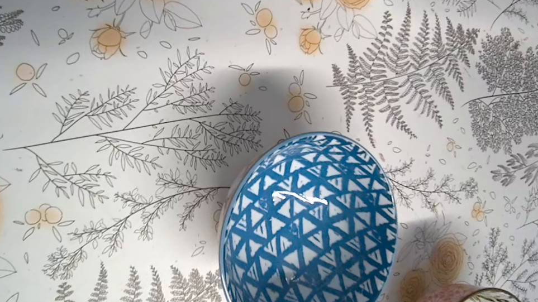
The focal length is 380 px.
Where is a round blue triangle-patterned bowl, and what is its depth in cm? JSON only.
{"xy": [310, 241], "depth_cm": 26.2}
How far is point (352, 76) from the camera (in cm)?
28.6
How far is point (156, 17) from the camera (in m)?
0.234
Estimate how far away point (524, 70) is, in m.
0.355
